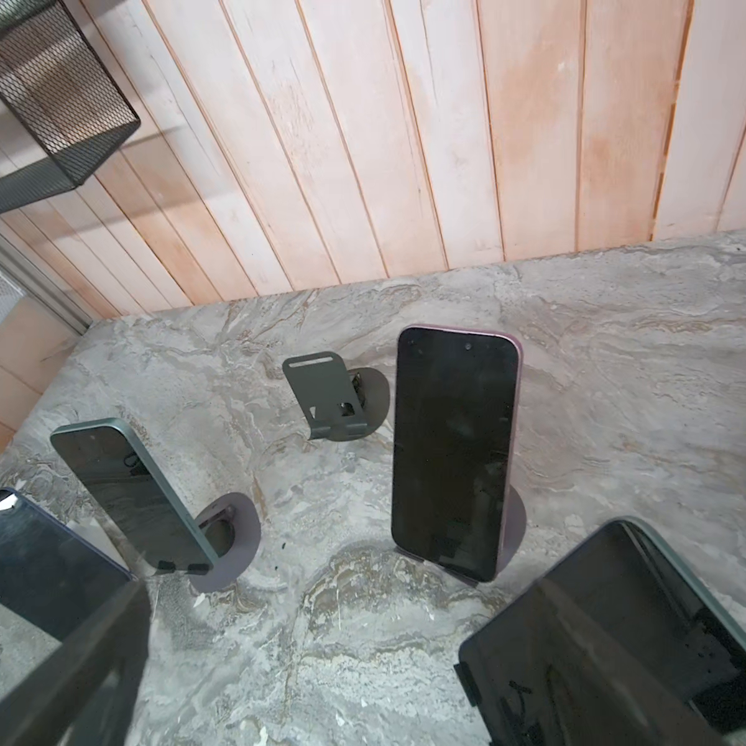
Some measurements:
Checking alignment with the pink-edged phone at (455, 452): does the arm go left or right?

right

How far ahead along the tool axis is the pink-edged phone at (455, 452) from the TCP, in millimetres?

136 mm

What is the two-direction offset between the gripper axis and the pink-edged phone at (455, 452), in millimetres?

right 74 mm, down 66 mm

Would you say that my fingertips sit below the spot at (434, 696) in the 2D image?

no

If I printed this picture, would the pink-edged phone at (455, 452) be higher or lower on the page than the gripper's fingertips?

higher

